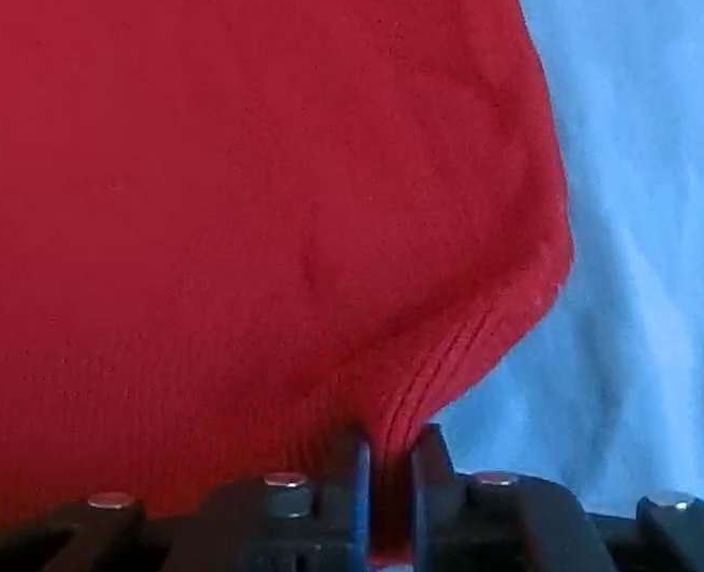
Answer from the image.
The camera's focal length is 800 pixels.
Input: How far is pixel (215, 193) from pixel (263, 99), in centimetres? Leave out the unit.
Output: 3.0
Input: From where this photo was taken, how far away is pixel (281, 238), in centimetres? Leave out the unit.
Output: 19.9
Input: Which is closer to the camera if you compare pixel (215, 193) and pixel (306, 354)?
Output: pixel (306, 354)
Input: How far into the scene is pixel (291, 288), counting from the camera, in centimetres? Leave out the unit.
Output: 19.2
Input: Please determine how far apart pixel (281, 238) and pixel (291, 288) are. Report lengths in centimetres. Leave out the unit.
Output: 1.5
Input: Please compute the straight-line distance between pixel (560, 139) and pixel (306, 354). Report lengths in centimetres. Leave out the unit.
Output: 8.4
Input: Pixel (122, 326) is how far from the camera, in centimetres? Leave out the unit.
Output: 20.6
